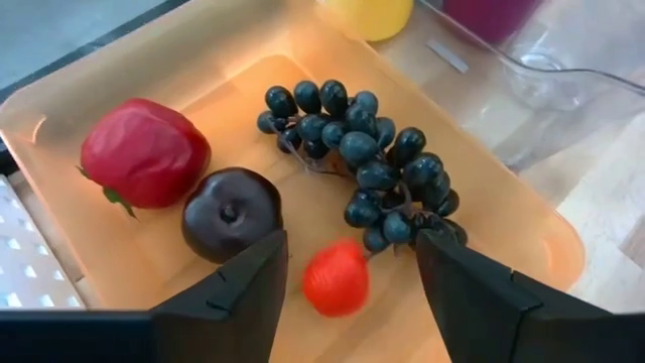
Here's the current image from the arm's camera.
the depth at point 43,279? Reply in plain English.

Estimated at 174 millimetres.

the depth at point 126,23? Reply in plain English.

Estimated at 1405 millimetres.

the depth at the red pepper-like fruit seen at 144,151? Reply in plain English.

Estimated at 172 millimetres.

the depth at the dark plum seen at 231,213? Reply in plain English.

Estimated at 168 millimetres.

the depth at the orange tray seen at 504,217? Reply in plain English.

Estimated at 179 millimetres.

